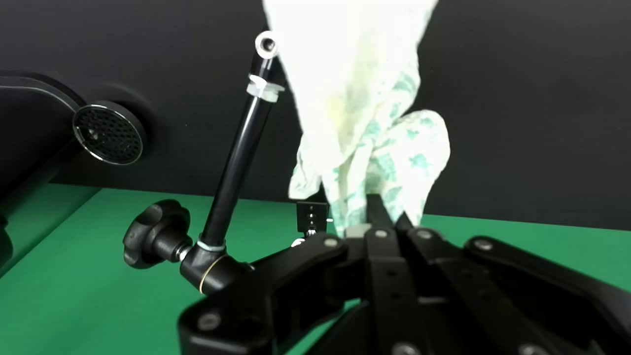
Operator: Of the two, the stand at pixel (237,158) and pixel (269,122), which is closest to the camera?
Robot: the stand at pixel (237,158)
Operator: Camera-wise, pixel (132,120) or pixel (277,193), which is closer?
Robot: pixel (132,120)
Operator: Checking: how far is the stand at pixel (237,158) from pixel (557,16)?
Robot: 36 cm
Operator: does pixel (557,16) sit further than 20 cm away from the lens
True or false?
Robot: true
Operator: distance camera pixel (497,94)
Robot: 43 cm
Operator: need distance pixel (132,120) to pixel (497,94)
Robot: 45 cm
